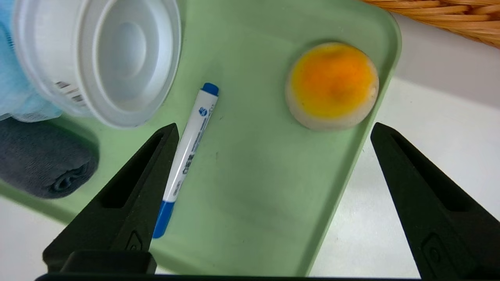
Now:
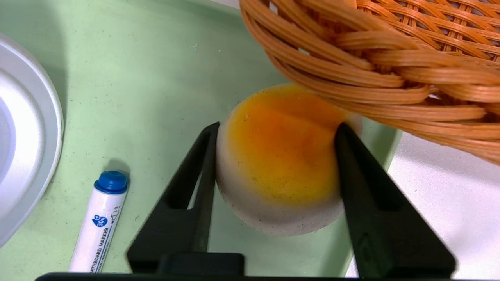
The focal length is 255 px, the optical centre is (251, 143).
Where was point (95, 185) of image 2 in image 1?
[201, 88]
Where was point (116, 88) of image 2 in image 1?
[212, 32]
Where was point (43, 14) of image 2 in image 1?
out of view
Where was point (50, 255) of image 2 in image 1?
hidden
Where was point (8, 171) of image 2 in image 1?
[156, 71]
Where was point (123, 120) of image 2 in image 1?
[216, 53]
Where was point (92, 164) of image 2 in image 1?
[192, 83]
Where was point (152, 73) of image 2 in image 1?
[238, 21]
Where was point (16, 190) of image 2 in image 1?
[158, 84]
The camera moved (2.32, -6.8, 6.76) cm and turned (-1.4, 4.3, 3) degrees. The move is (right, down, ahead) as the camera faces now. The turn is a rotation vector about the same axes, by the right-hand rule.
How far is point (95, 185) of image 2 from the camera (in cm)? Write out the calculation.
Same point in image 1: (201, 88)
Lens distortion: small
Corrected for the turn = (201, 88) rotated by (1.4, -4.3, -3) degrees = (177, 84)
Parallax in y = 84 − 185 = -101 px
Pixels from centre = 84 − 143 = -59 px
Depth = (focal length × move down − pixels from centre × move ahead) ÷ parallax = (255 × (-6.8) − (-59) × 6.76) ÷ (-101) = (-1734 − (-398.84)) ÷ (-101) = -1335.16 ÷ (-101) = 13.2 cm
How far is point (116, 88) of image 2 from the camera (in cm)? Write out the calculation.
Same point in image 1: (212, 32)
Lens distortion: small
Corrected for the turn = (212, 32) rotated by (1.4, -4.3, -3) degrees = (185, 25)
Parallax in x = 185 − 116 = 69 px
Pixels from centre = 185 − 251 = -66 px
Depth = (focal length × move right − pixels from centre × move ahead) ÷ parallax = (255 × 2.32 − (-66) × 6.76) ÷ 69 = (591.6 − (-446.16)) ÷ 69 = 1037.76 ÷ 69 = 15.0 cm
